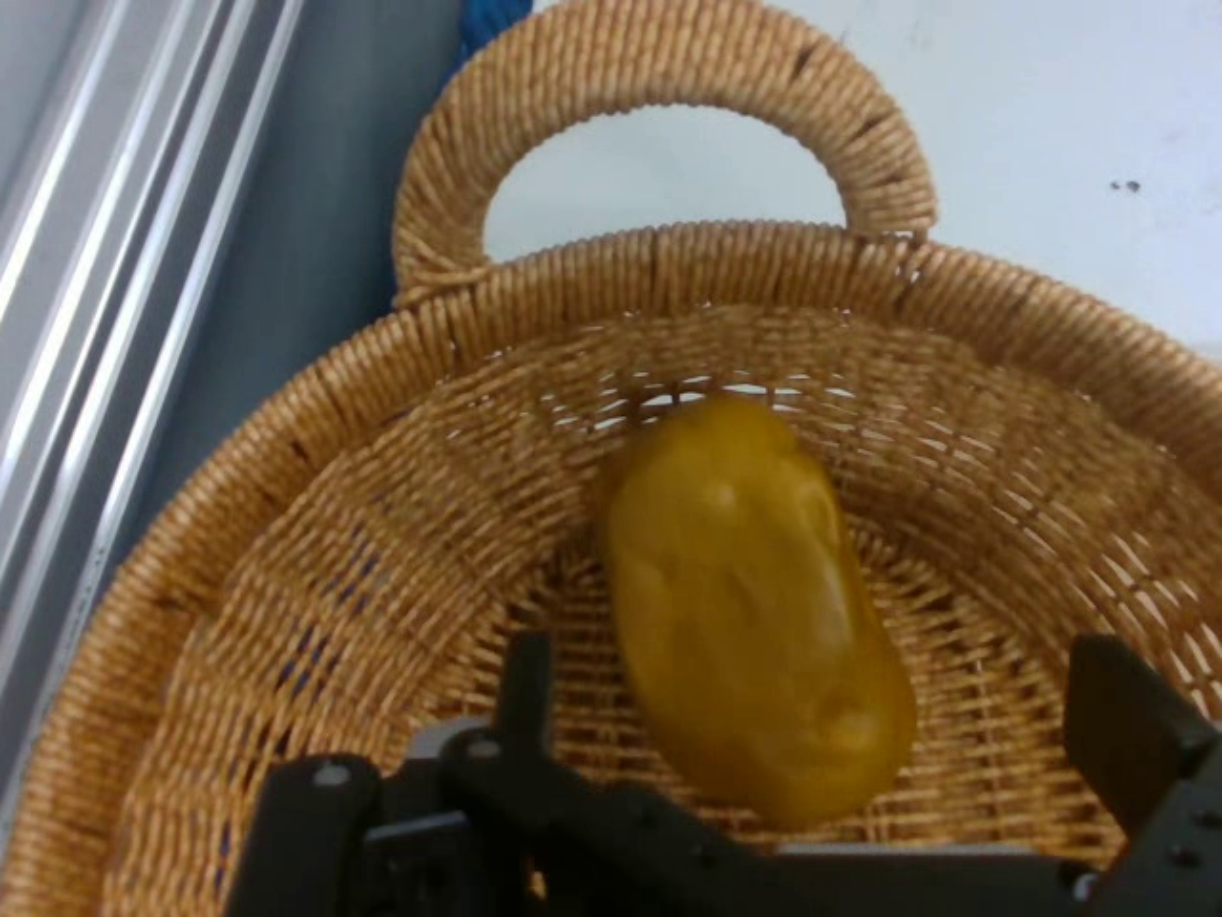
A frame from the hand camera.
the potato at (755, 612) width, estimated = 5.0 centimetres.
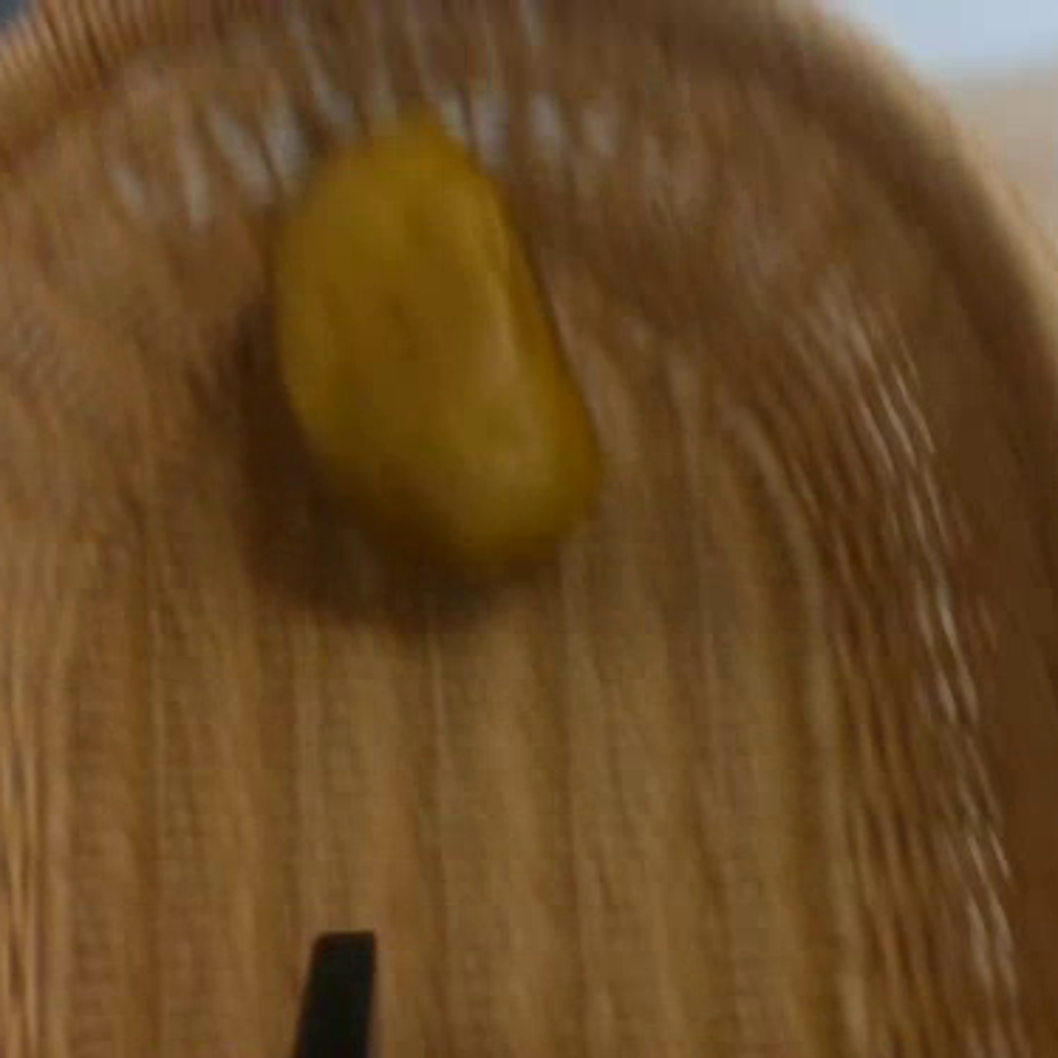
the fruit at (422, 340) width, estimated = 5.3 centimetres.
